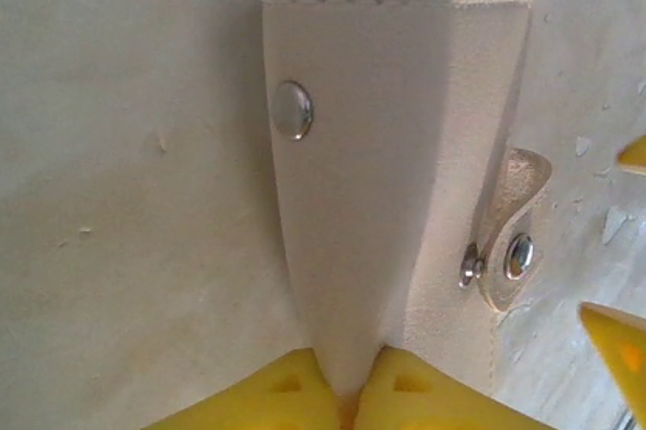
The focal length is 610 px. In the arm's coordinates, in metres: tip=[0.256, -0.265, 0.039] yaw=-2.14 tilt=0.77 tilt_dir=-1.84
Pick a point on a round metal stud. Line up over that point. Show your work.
Round metal stud: pixel (292, 110)
Where the gripper would land: (252, 327)
Offset right in the picture ≈ -0.008 m (measured parallel to the ground, though from here the point appears right of the landing spot)
Offset up in the picture ≈ 0.044 m
Picture right, in the arm's axes = (cos(yaw), sin(yaw)) = (cos(-2.14), sin(-2.14)) = (-0.539, -0.842)
Picture up, in the arm's axes = (-sin(yaw), cos(yaw)) = (0.842, -0.539)
Move = offset right × picture right + offset up × picture up = -0.008 × (-0.539, -0.842) + 0.044 × (0.842, -0.539) = (0.041, -0.017) m
New position = tip + move = (0.256, -0.265) + (0.041, -0.017) = (0.297, -0.282) m
Length of the move = √(0.041² + (-0.017)²) = 0.044 m
Lined up before moving (within 0.02 m)? 0.044 ≥ 0.02, so no
